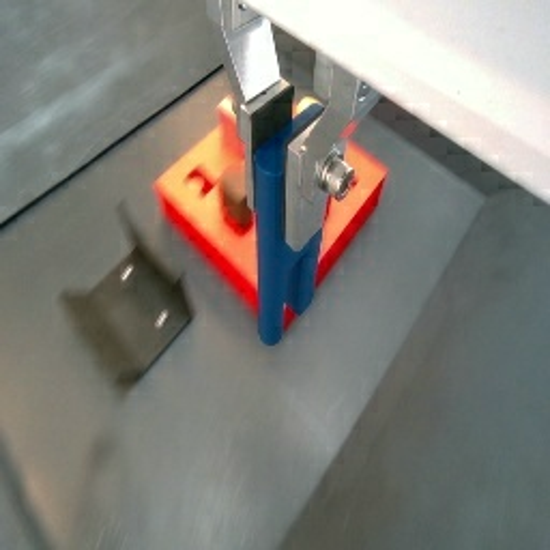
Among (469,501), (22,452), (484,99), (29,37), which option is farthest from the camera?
(29,37)

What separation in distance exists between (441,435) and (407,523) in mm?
68

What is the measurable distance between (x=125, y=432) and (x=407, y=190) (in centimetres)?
46.8

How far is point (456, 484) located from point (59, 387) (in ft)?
1.352

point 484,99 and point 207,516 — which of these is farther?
point 207,516

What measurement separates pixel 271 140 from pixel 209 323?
31.0 centimetres

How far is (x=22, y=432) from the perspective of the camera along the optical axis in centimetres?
36.6

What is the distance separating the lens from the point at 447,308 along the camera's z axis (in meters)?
0.403

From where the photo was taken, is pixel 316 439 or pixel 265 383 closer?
pixel 316 439

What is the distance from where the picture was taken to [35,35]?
48.8 cm

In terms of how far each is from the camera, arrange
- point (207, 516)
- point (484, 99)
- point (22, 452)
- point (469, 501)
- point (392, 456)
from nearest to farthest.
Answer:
point (484, 99), point (469, 501), point (392, 456), point (207, 516), point (22, 452)

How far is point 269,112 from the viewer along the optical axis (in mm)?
132

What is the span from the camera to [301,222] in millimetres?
133

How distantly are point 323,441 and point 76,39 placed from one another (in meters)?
0.568

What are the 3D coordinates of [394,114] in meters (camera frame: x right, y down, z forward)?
(0.214, -0.204, 0.568)

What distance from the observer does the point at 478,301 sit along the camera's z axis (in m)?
0.377

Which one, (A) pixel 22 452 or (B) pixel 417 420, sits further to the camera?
(A) pixel 22 452

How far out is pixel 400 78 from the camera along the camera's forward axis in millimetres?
70

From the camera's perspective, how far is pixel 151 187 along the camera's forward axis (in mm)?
521

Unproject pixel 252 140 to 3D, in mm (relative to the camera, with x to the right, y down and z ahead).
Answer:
(-6, -39, 131)

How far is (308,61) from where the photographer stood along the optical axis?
2.104 feet

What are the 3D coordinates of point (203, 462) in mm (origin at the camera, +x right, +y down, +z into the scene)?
(-70, 150, 355)

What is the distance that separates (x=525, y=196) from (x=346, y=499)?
1.283 feet
